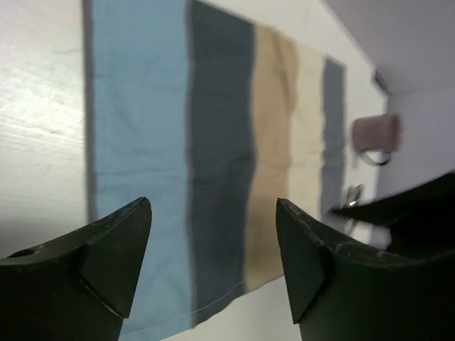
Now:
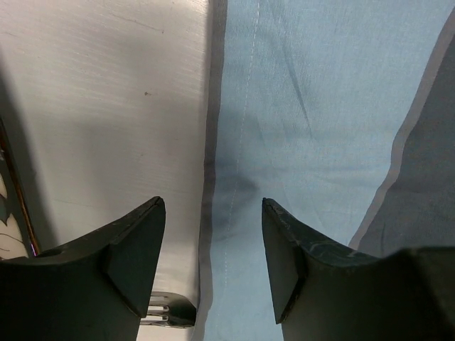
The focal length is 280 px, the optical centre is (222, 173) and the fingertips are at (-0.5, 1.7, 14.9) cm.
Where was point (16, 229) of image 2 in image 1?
out of view
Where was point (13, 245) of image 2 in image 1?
out of view
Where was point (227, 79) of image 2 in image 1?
[97, 122]
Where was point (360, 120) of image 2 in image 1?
[165, 144]
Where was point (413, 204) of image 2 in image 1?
[208, 191]
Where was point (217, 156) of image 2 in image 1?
[97, 167]
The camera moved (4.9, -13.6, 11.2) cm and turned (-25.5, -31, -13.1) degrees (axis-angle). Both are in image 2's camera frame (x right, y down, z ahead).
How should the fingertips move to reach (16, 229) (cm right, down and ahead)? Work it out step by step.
Same point in image 1: out of view, so can't triangulate
Depth by eye ≈ 14.1 cm
Right of the camera = (x - centre x) * depth / focal length = (16 - 222) * 14.1 / 280 = -10.4 cm
Down from the camera = (y - centre y) * depth / focal length = (229 - 173) * 14.1 / 280 = 2.8 cm
From the fingertips = (right, down, depth) - fingertips = (-10.4, 2.8, 14.1) - (-0.5, 1.7, 14.9) = (-9.9, 1.1, -0.8) cm
Would the fingertips close on that exact spot? no
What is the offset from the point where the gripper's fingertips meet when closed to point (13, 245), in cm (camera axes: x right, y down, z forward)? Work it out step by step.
Same point in image 1: out of view, so can't triangulate
Depth by eye ≈ 14.8 cm
Right of the camera ≈ -11.2 cm
Down from the camera ≈ 3.9 cm
From the fingertips = (right, down, depth) - fingertips = (-11.2, 3.9, 14.8) - (-0.5, 1.7, 14.9) = (-10.7, 2.2, -0.1) cm
Would the fingertips close on that exact spot? no
